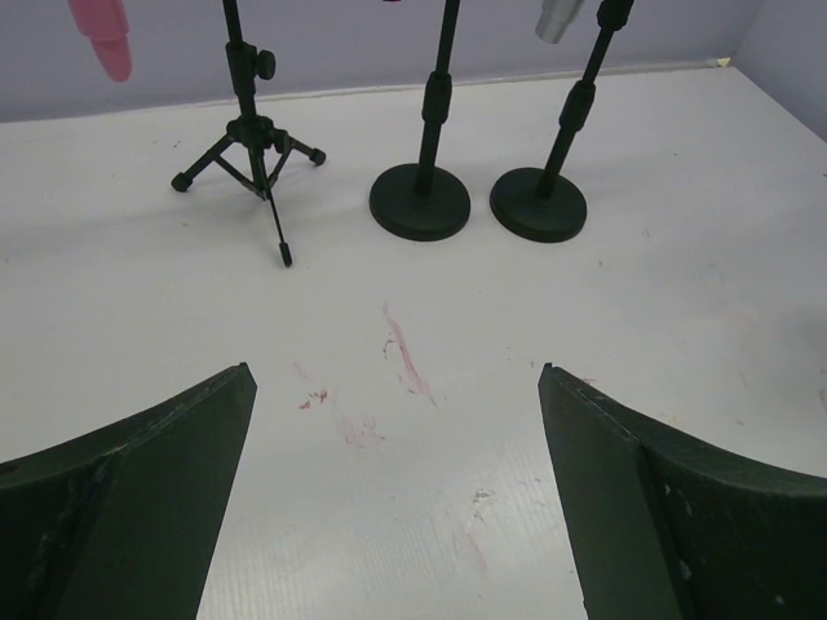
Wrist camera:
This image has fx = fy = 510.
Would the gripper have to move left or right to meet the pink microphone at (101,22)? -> Left, as far as I can tell.
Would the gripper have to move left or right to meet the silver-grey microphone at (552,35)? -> Right, as far as I can tell.
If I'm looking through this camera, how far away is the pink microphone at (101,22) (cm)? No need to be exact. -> Around 33 centimeters.
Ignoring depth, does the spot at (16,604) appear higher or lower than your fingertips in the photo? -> The spot at (16,604) is lower in the photo.
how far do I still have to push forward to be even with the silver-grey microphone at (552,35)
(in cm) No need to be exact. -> I'd say 39 centimeters.
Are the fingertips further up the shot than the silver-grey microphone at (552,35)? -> No.
